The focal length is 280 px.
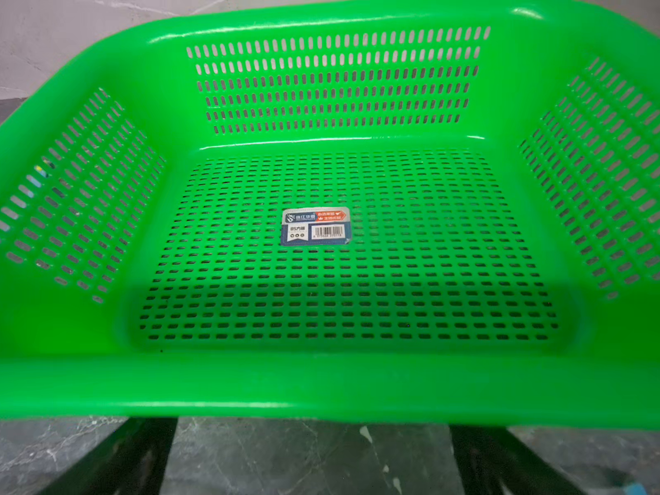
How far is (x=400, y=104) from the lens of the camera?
23.4 centimetres

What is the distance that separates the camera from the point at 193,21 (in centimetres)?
19.0

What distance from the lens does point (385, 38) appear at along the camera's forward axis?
0.199m

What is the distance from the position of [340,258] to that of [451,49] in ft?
0.538

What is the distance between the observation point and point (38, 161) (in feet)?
0.478

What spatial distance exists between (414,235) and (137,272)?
0.194 meters

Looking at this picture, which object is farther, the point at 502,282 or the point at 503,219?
the point at 503,219

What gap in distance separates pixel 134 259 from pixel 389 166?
0.676ft

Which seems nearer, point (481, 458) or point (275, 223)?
point (481, 458)

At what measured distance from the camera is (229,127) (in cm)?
24.0

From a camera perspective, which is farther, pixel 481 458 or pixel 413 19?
pixel 413 19

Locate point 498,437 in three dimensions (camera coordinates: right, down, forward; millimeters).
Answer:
(44, 47, 76)

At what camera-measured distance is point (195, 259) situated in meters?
0.192

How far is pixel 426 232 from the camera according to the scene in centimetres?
19.9

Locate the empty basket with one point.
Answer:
[319,386]

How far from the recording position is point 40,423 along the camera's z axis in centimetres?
15.3

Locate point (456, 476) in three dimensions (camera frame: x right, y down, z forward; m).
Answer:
(0.062, 0.105, 0.139)

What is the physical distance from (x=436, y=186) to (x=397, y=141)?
0.187 ft
